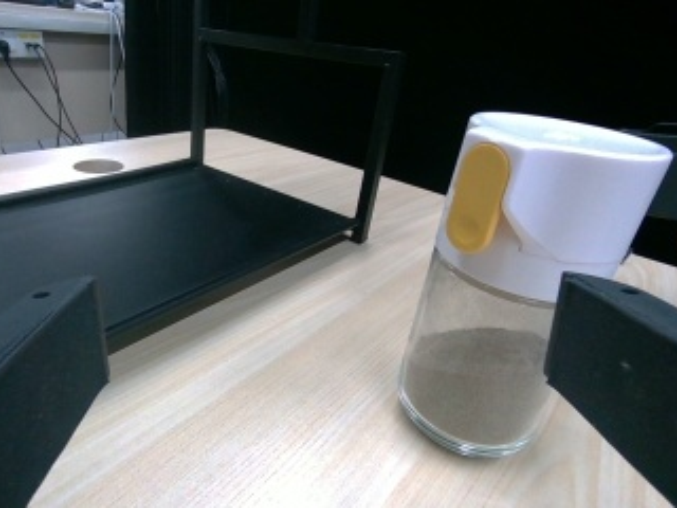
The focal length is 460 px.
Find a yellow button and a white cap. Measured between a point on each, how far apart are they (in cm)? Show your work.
Yellow button: pixel (483, 174), depth ≈ 11.3 cm
White cap: pixel (557, 178), depth ≈ 10.7 cm
Difference in the image plane ≈ 1.5 cm
Depth difference = 11.3 - 10.7 = 0.6 cm
Distance = sqrt(difference in the image plane^2 + depth difference^2) = sqrt(1.5^2 + 0.6^2) = 1.6 cm
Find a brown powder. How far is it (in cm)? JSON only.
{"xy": [477, 388], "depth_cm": 14.5}
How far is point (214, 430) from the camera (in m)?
0.162
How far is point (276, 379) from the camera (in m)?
0.189
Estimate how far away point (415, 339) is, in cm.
16.2
